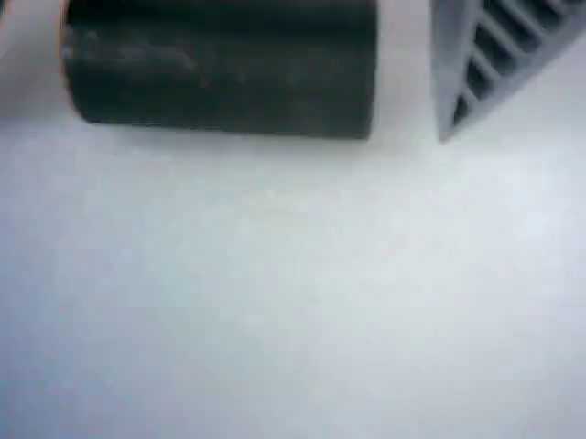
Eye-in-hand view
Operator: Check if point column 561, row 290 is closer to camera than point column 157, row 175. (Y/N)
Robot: N
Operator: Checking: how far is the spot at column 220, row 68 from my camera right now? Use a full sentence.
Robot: The camera's distance to the spot at column 220, row 68 comes out to 75 millimetres.
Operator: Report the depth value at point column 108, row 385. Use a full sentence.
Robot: The range from the camera to point column 108, row 385 is 139 millimetres.
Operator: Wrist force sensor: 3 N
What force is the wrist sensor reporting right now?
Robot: The wrist force sensor is reporting 3 N.
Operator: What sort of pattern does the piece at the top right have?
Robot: It has a row of slanted ribs with dark gaps between them.
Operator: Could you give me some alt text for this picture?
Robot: A blurry close-up of a dark cylindrical object and a grey pointed gripper finger against a pale surface.
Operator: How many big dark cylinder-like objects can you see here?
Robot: There is one big dark cylinder-like object.
